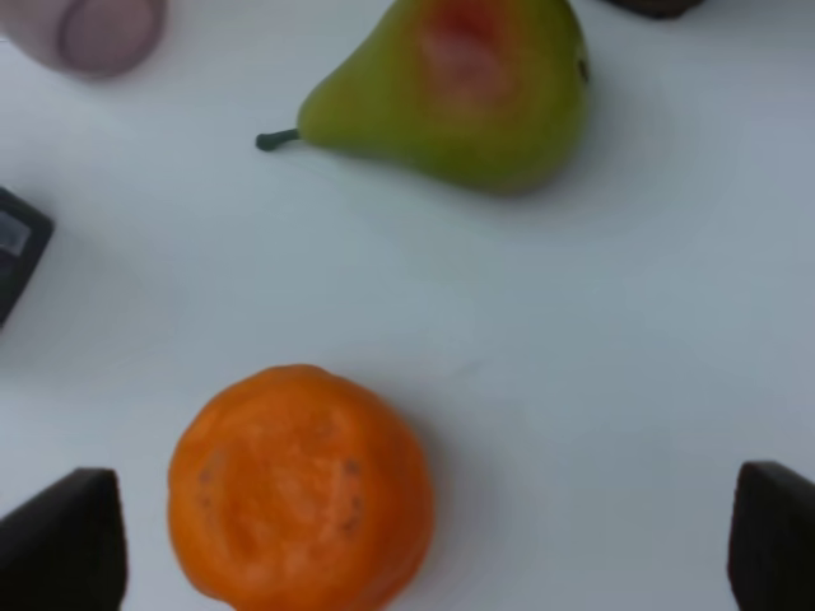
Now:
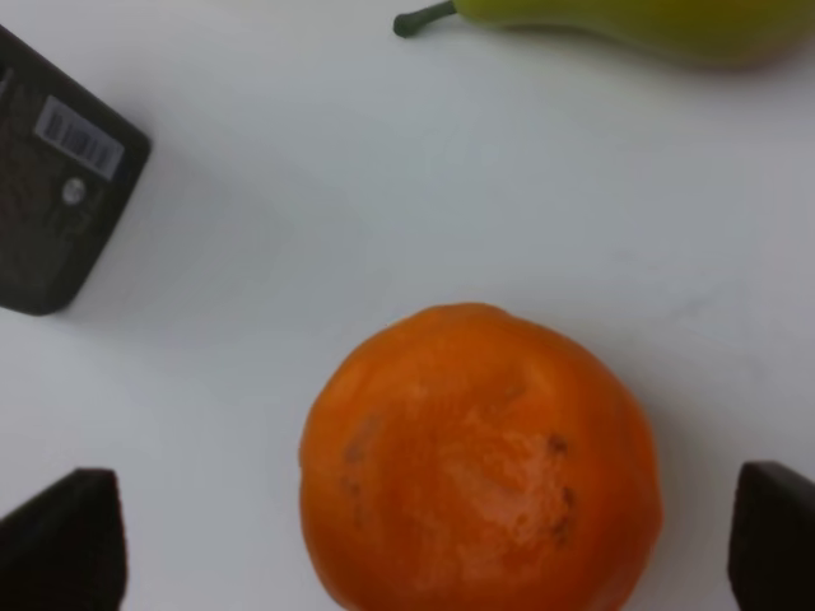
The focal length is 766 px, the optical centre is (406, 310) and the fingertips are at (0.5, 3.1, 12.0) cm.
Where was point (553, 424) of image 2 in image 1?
[348, 453]
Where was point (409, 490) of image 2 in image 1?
[247, 502]
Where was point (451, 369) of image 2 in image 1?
[280, 414]
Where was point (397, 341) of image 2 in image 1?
[242, 394]
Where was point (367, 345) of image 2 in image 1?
[220, 396]
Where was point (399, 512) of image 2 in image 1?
[239, 518]
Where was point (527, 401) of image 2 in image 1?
[332, 437]
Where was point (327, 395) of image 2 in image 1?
[189, 433]
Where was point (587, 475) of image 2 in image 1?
[369, 488]
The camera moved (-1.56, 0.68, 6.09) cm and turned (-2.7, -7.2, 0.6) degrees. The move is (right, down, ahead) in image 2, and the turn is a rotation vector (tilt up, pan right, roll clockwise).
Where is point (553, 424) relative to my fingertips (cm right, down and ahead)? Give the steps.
Match in image 1: (348, 453)
Lens distortion: small
With the camera's turn undone = (348, 453) rotated by (2.7, 7.2, -0.6) degrees = (446, 416)
Disparity in x = 446 − 553 = -107 px
Pixels from centre = 446 − 406 = 40 px
Depth = (focal length × move right − pixels from centre × move ahead) ÷ disparity = (766 × (-1.56) − 40 × 6.09) ÷ (-107) = (-1194.96 − 243.6) ÷ (-107) = -1438.56 ÷ (-107) = 13.4 cm
Right of the camera = (x − centre x) × depth ÷ focal length = (553 − 406) × 13.4 ÷ 766 = 2.6 cm
Down from the camera = (y − centre y) × depth ÷ focal length = (424 − 310) × 13.4 ÷ 766 = 2.0 cm
Offset = (right, down, depth) − fingertips = (2.6, 2.0, 13.4) − (0.5, 3.1, 12.0) = (2.1, -1.1, 1.4) cm
Between the fingers? no
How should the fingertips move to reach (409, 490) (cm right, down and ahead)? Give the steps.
Match in image 1: (247, 502)
Lens distortion: small
With the camera's turn undone = (247, 502) rotated by (2.7, 7.2, -0.6) degrees = (348, 462)
Disparity in x = 348 − 409 = -61 px
Pixels from centre = 348 − 406 = -58 px
Depth = (focal length × move right − pixels from centre × move ahead) ÷ disparity = (766 × (-1.56) − (-58) × 6.09) ÷ (-61) = (-1194.96 − (-353.22)) ÷ (-61) = -841.74 ÷ (-61) = 13.8 cm
Right of the camera = (x − centre x) × depth ÷ focal length = (409 − 406) × 13.8 ÷ 766 = 0.1 cm
Down from the camera = (y − centre y) × depth ÷ focal length = (490 − 310) × 13.8 ÷ 766 = 3.2 cm
Offset = (right, down, depth) − fingertips = (0.1, 3.2, 13.8) − (0.5, 3.1, 12.0) = (-0.4, 0.1, 1.8) cm
Between the fingers? no
